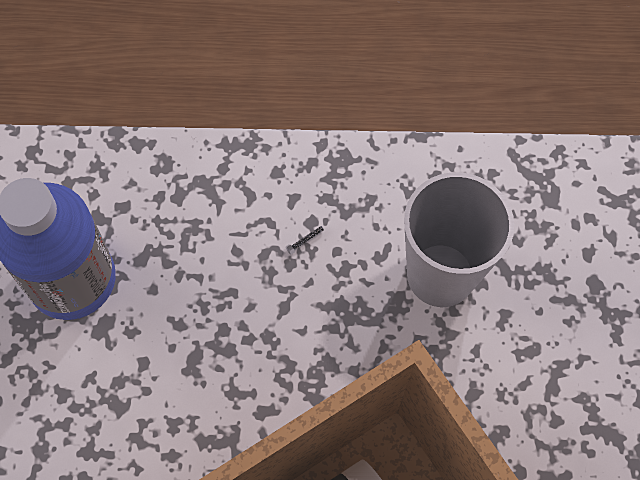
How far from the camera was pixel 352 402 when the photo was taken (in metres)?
0.54

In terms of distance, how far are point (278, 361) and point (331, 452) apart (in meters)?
0.07

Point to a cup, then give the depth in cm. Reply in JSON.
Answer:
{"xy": [454, 236], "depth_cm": 68.8}

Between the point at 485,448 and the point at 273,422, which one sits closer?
the point at 485,448

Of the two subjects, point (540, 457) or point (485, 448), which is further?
point (540, 457)

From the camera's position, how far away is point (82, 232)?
610 millimetres

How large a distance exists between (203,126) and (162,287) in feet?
3.42

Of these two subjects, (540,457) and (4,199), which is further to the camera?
(540,457)

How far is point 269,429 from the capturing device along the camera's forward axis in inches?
25.89

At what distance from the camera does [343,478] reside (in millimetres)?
599

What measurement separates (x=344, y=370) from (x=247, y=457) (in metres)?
0.15

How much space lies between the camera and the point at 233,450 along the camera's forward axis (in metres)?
0.65

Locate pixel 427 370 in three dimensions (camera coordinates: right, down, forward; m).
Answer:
(0.057, 0.069, 0.550)

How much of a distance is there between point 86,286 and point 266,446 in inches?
7.13

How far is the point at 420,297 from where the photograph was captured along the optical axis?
68.6 centimetres

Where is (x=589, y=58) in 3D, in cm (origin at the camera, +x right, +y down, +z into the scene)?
(45.8, -30.9, 176.5)

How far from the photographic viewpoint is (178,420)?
2.162 feet

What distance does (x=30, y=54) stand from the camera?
1.76 m
